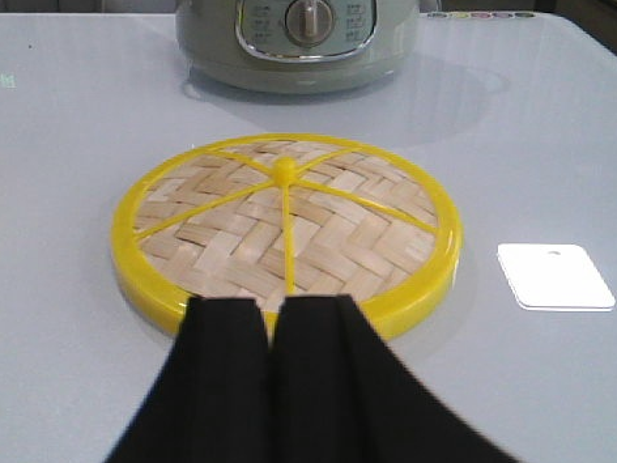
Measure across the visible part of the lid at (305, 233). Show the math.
Actual size ≈ 21.3 cm
Endpoints: (113, 229), (460, 238)
Apparent size = √((460 - 113)² + (238 - 229)²) = 347 px
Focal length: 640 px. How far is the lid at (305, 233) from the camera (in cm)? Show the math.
Distance from the camera = focal length · actual size / apparent size = 640 · 21.3 / 347 = 39.3 cm
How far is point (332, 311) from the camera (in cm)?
10.9
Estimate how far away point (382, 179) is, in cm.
42.8
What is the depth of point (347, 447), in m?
0.079
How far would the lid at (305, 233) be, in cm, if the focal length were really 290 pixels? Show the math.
Distance from the camera = focal length · actual size / apparent size = 290 · 21.3 / 347 = 17.8 cm
